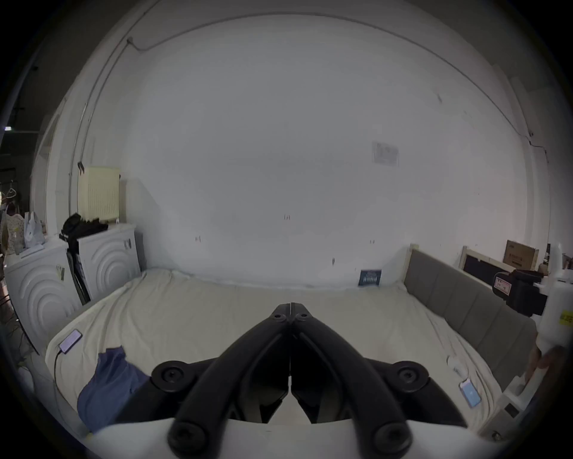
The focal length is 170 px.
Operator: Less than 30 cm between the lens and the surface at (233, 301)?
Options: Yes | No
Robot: No
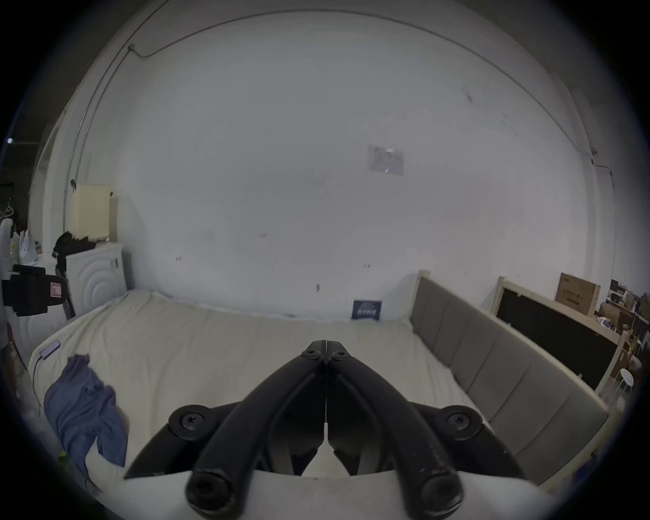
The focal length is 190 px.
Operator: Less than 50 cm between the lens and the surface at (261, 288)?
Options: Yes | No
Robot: No
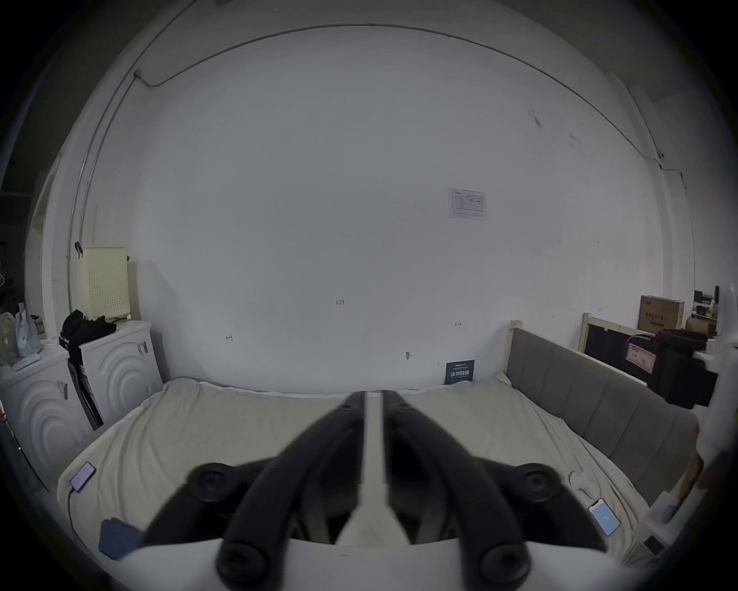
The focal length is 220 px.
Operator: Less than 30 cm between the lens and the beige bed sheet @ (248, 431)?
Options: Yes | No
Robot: No
